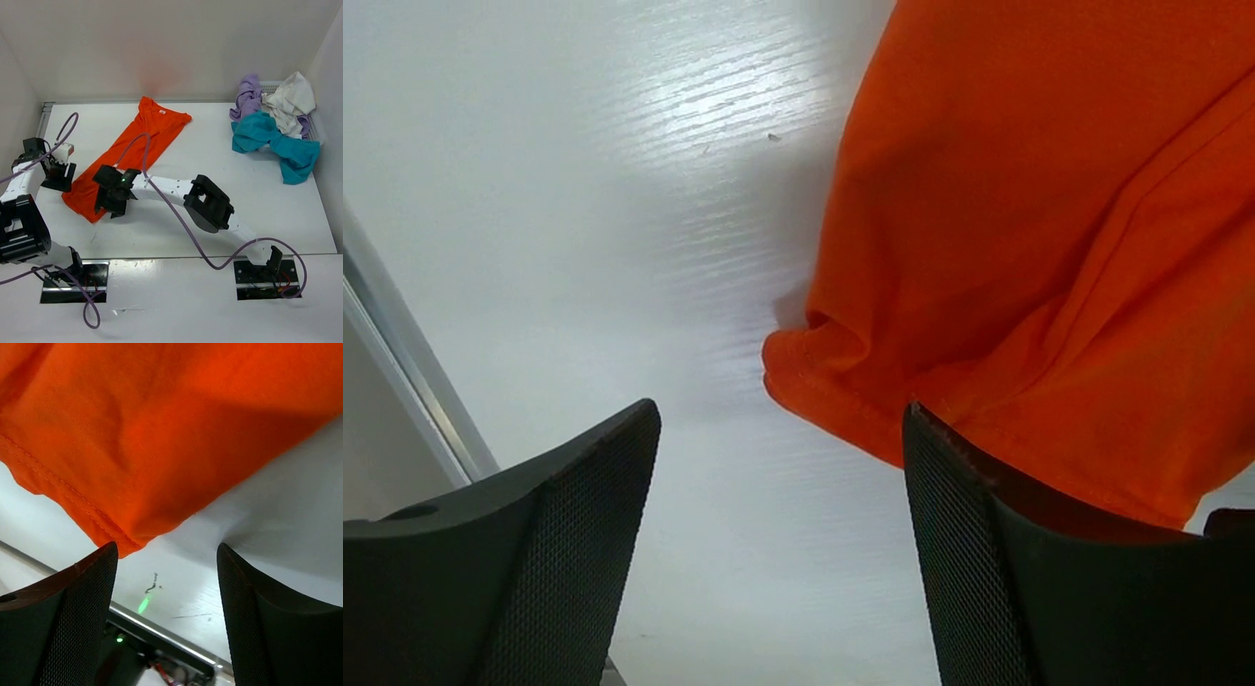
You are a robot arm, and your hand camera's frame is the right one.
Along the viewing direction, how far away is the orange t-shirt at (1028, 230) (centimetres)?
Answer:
about 17.2cm
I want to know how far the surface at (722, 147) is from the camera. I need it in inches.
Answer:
about 6.8in
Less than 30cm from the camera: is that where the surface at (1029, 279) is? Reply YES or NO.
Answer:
YES
